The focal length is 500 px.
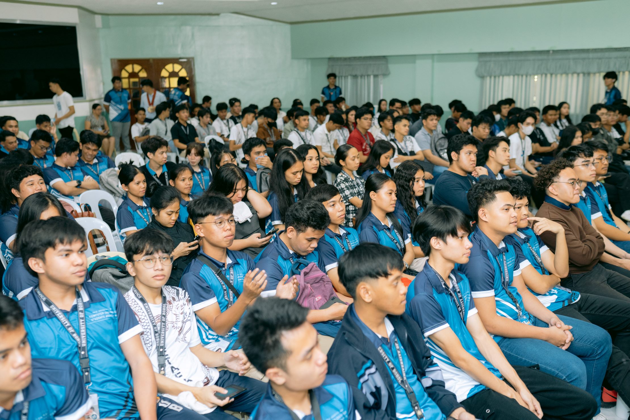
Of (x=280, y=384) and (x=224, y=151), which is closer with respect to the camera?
(x=280, y=384)

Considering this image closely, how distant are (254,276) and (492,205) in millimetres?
1290

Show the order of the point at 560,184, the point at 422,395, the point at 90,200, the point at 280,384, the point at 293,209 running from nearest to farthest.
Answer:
the point at 280,384 → the point at 422,395 → the point at 293,209 → the point at 560,184 → the point at 90,200

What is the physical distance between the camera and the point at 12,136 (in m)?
5.68

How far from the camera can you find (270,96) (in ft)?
42.4

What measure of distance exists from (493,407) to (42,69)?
373 inches

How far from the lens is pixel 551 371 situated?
229cm

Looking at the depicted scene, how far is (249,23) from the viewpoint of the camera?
481 inches

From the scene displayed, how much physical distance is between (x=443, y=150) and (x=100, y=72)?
7688mm

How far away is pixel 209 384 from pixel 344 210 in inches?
57.6

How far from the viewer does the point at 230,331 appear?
2469 mm

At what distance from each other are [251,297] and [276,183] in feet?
5.79

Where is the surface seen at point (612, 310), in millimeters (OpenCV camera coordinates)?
(1709, 578, 2846)

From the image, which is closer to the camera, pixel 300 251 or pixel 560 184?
pixel 300 251

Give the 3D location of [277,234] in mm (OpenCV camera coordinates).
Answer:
(-203, 135, 2691)

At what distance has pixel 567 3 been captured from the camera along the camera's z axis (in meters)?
9.30

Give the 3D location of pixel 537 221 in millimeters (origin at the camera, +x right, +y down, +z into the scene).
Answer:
(1352, 68, 3014)

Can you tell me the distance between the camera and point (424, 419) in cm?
184

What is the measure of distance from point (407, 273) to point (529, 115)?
4.43 meters

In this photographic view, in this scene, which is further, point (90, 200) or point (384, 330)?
point (90, 200)

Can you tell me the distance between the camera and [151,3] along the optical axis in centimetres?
920

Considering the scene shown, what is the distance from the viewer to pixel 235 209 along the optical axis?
11.4 feet

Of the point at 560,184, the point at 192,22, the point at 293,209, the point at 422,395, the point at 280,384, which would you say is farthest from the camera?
the point at 192,22
